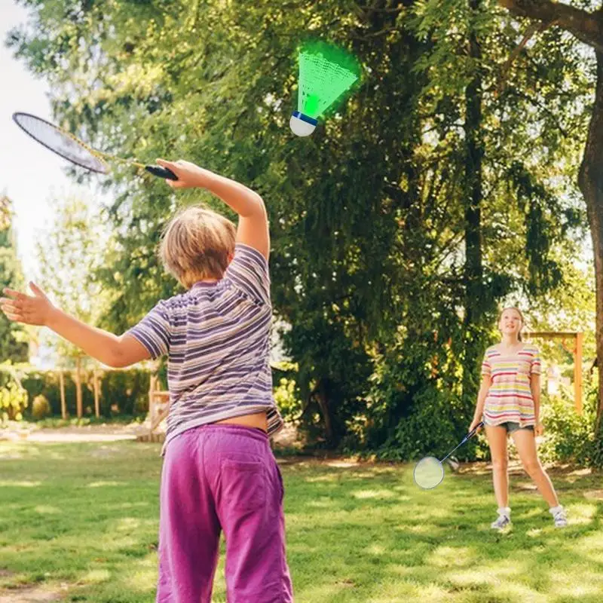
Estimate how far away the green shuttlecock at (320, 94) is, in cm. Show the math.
Endpoints: (319, 40), (307, 136)
True span ~ 40.0 cm
Span in the image = sqrt((319 - 307)**2 + (136 - 40)**2) = 97 px
Focal length ~ 1030 px
Distance = focal length * true span / span in the image = 1030 * 40.0 / 97 = 424.7 cm
